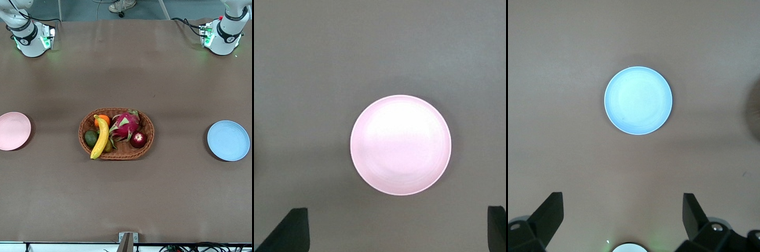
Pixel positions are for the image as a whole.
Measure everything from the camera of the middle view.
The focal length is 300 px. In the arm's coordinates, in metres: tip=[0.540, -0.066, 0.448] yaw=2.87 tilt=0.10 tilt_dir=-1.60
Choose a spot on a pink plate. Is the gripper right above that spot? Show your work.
Pink plate: at (402, 143)
Where the gripper would land: (416, 128)
Gap right in the picture ≈ -0.030 m
Gap up in the picture ≈ -0.032 m
Picture right, in the arm's axes = (cos(yaw), sin(yaw)) = (cos(2.87), sin(2.87)) = (-0.963, 0.268)
Picture up, in the arm's axes = (-sin(yaw), cos(yaw)) = (-0.268, -0.963)
Move = gap right × picture right + gap up × picture up = -0.030 × (-0.963, 0.268) + (-0.032) × (-0.268, -0.963) = (0.037, 0.023) m
New position = tip + move = (0.540, -0.066) + (0.037, 0.023) = (0.577, -0.043) m
Length of the move = √(0.037² + 0.023²) = 0.044 m
Lined up (within 0.02 m)? 0.044 ≥ 0.02, so no
